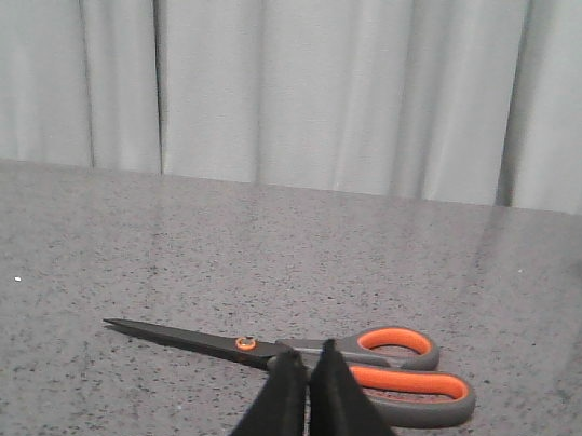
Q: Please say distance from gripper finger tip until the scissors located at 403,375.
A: 17 cm
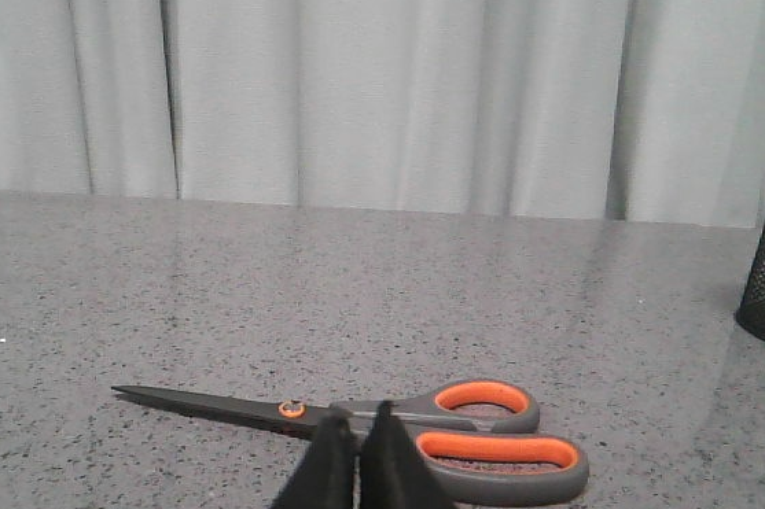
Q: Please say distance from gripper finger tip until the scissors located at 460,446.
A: 17 cm
